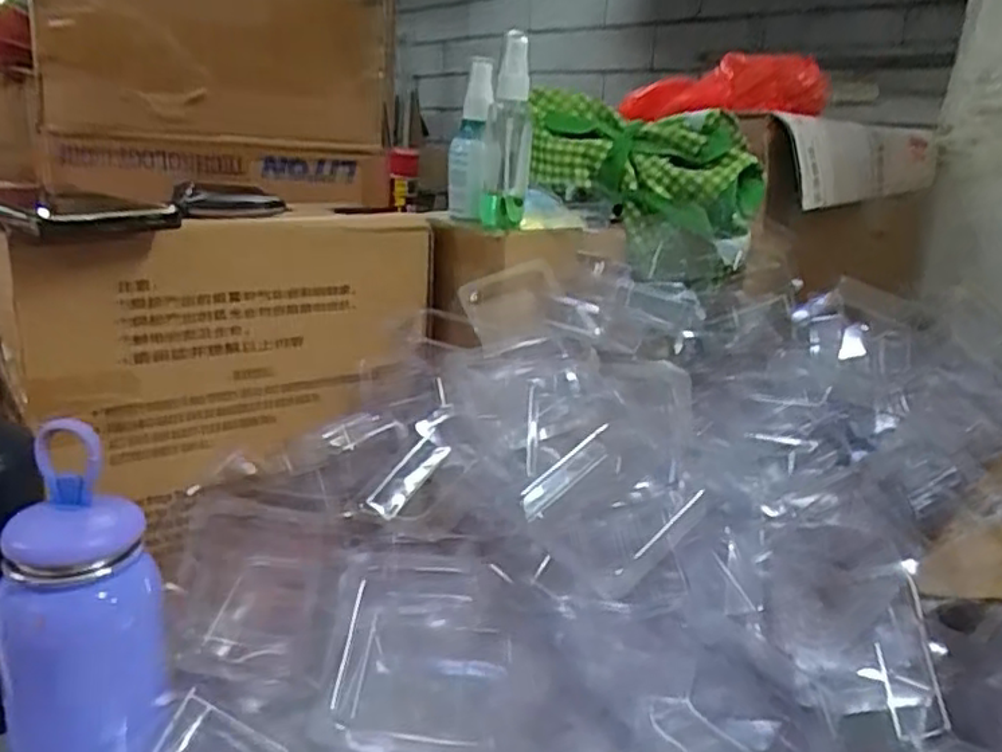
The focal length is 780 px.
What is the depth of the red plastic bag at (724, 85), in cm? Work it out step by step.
Edge pixels: (623, 97), (829, 91)
Real span ≈ 20.1 cm
Span in the image = √((829 − 623)² + (97 − 91)²) = 206 px
Distance from the camera = focal length × real span / span in the image = 780 × 20.1 / 206 = 76.1 cm
